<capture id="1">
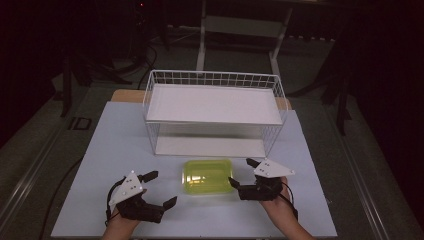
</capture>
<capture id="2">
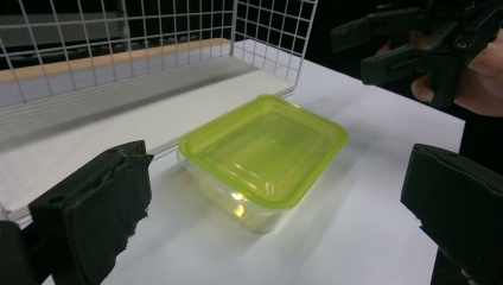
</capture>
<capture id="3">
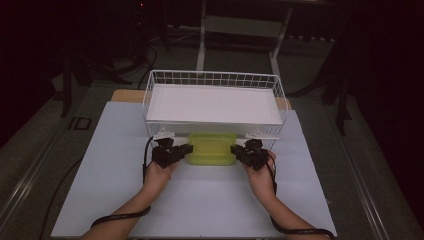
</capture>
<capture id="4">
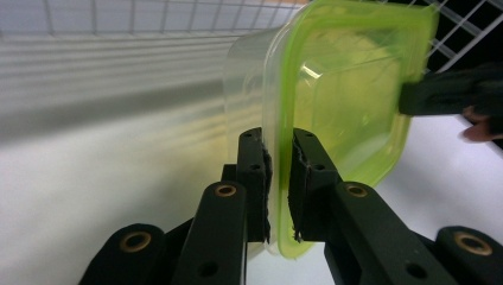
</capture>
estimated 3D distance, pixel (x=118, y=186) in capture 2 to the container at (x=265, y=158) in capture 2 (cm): 22.6
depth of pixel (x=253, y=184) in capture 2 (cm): 25.4
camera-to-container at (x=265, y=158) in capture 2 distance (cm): 29.0
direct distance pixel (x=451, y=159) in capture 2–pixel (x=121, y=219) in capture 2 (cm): 9.4
